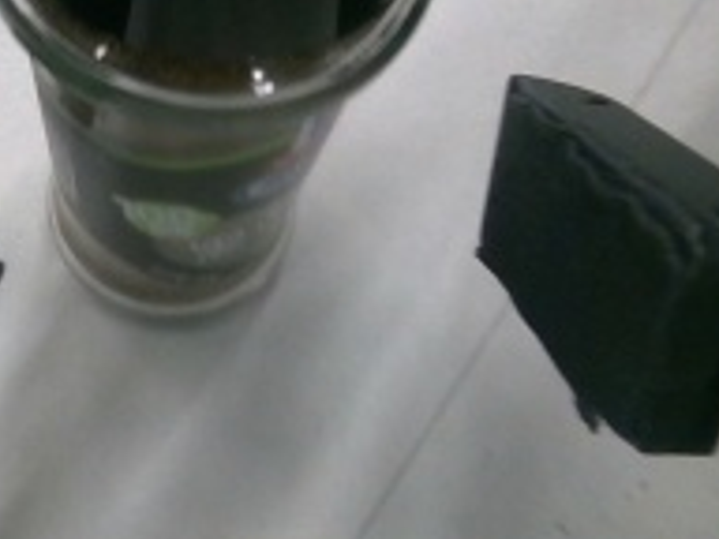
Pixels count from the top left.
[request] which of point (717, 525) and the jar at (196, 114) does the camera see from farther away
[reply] Point (717, 525)
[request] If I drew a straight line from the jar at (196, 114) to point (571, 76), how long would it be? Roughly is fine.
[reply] 12 cm
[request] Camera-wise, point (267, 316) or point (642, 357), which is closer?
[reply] Point (642, 357)
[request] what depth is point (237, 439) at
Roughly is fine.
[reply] 13 cm
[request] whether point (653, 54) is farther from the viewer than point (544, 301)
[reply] Yes
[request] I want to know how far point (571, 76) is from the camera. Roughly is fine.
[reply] 17 cm
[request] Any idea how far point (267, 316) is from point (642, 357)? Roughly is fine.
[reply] 7 cm
